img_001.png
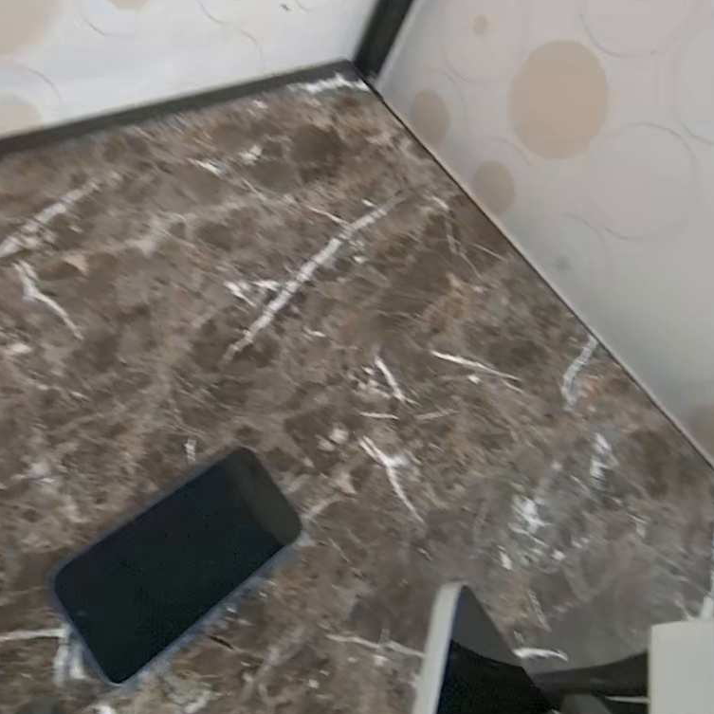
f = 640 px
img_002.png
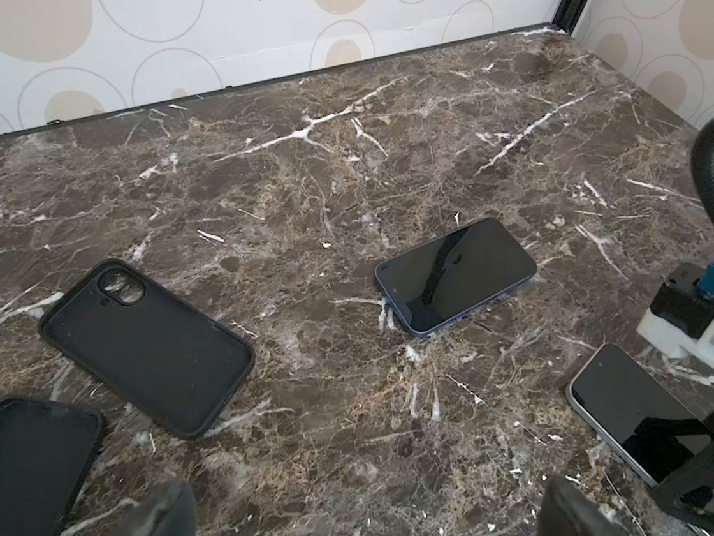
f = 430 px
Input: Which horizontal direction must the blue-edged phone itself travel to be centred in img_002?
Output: left
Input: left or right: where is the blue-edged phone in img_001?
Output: left
